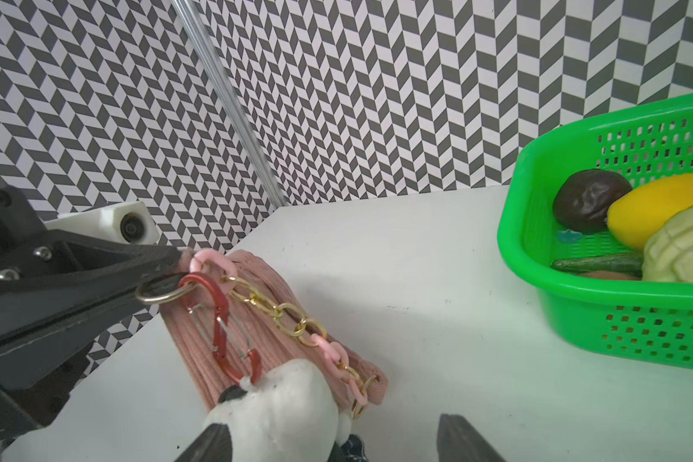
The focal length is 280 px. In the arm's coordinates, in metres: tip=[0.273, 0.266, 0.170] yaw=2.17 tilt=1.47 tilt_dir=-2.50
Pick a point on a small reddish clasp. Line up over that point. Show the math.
Small reddish clasp: pixel (204, 280)
Going straight down, the gripper lands: below the image
Error right in the image ≈ -0.041 m
Error up in the image ≈ 0.055 m
Image right, in the arm's axes = (cos(yaw), sin(yaw)) = (cos(2.17), sin(2.17)) = (-0.564, 0.826)
Image up, in the arm's axes = (-sin(yaw), cos(yaw)) = (-0.826, -0.564)
Move = error right × image right + error up × image up = -0.041 × (-0.564, 0.826) + 0.055 × (-0.826, -0.564) = (-0.022, -0.065) m
Goal = tip + move = (0.273, 0.266) + (-0.022, -0.065) = (0.251, 0.201) m
Distance to move = √((-0.022)² + (-0.065)²) = 0.069 m
Lined up before moving (within 0.02 m)? 0.069 ≥ 0.02, so no
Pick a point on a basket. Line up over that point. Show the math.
Basket: pixel (627, 319)
Going straight down, the gripper lands: below the image
Error right in the image ≈ 0.175 m
Error up in the image ≈ 0.085 m
Image right, in the arm's axes = (cos(yaw), sin(yaw)) = (cos(2.17), sin(2.17)) = (-0.564, 0.826)
Image up, in the arm's axes = (-sin(yaw), cos(yaw)) = (-0.826, -0.564)
Move = error right × image right + error up × image up = 0.175 × (-0.564, 0.826) + 0.085 × (-0.826, -0.564) = (-0.169, 0.097) m
Goal = tip + move = (0.273, 0.266) + (-0.169, 0.097) = (0.104, 0.363) m
Distance to move = √((-0.169)² + 0.097²) = 0.195 m
Lined up before moving (within 0.02 m)? 0.195 ≥ 0.02, so no
